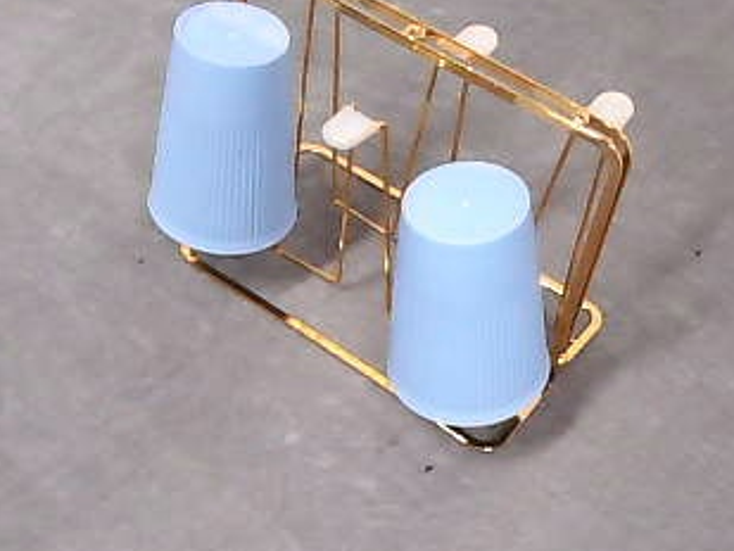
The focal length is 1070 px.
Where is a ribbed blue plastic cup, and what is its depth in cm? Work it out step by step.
Position in the image: (224, 172)
Endpoints: (222, 1), (222, 252)
Size in the image = 252 − 1 = 251 px
Physical size ≈ 11.9 cm
Depth = focal length × physical size / size in the image = 1070 × 11.9 / 251 = 50.7 cm
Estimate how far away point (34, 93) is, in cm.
69.7
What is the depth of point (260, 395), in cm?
57.6
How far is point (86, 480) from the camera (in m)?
0.540
